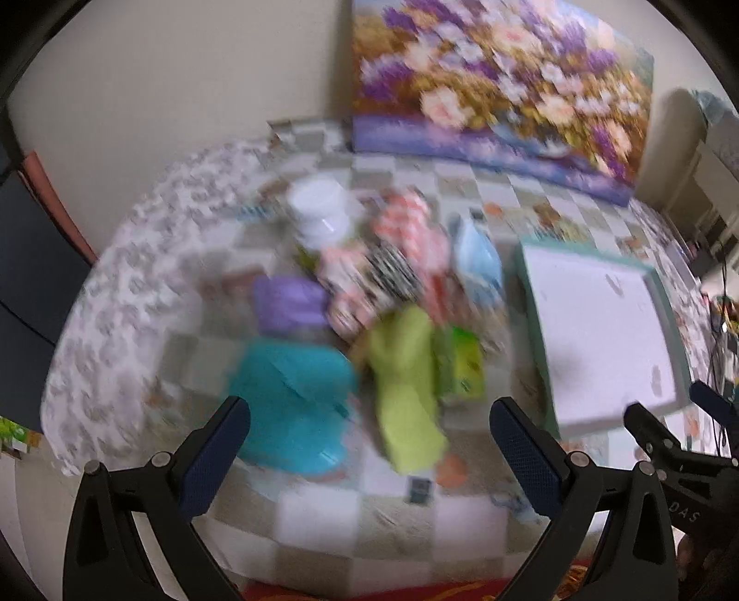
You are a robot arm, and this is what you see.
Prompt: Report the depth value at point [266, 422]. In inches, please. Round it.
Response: 6 in

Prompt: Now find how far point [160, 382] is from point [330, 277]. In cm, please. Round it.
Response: 22 cm

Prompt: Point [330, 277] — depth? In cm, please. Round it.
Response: 24 cm

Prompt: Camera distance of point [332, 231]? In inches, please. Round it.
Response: 10 in

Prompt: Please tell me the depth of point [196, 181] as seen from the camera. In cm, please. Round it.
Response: 43 cm

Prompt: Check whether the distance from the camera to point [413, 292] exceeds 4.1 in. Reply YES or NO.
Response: YES

